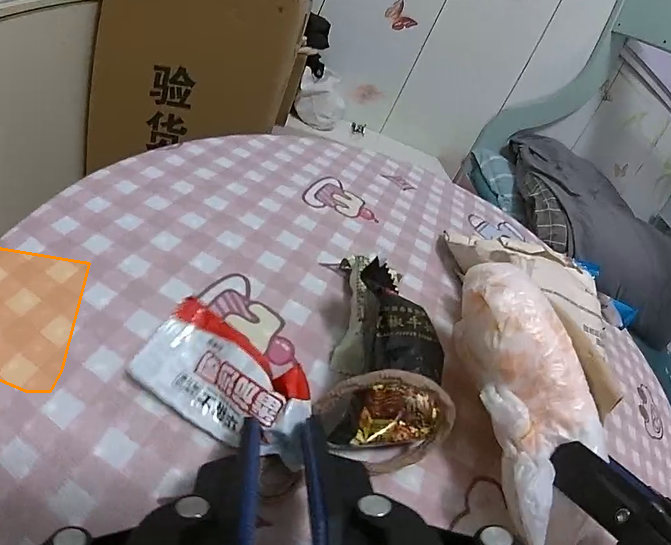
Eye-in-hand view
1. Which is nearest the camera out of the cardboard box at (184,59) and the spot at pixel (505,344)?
The spot at pixel (505,344)
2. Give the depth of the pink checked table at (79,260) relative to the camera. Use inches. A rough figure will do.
6 inches
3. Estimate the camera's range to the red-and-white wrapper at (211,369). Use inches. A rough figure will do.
5 inches
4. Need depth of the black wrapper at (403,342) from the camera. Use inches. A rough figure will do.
6 inches
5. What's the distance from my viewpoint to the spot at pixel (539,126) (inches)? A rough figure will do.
57 inches
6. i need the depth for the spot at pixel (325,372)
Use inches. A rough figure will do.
6 inches
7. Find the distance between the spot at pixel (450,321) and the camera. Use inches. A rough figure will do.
9 inches
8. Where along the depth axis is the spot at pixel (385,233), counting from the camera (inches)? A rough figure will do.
11 inches
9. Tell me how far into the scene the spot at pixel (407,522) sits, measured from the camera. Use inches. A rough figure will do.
3 inches
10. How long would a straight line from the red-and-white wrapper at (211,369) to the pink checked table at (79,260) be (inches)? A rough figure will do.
3 inches
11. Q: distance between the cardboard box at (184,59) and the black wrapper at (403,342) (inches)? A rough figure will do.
33 inches
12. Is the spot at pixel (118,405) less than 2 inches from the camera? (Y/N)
N
